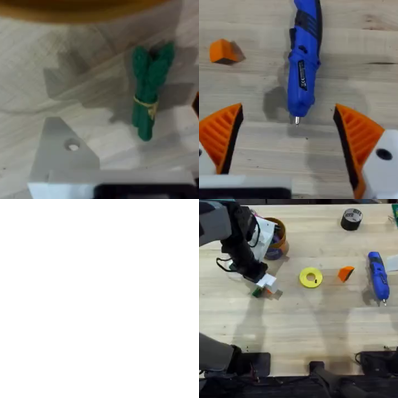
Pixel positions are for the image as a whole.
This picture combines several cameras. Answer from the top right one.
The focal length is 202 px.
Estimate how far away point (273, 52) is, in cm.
37.2
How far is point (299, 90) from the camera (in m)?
0.334
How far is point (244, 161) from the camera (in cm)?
39.8
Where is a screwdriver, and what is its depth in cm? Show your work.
Position in the image: (304, 61)
Edge pixels: (288, 61), (320, 62)
Apparent size = sqrt((320 - 288)**2 + (62 - 61)**2) = 32 px
Real size ~ 5.4 cm
Distance from the camera = focal length * real size / apparent size = 202 * 5.4 / 32 = 34.1 cm
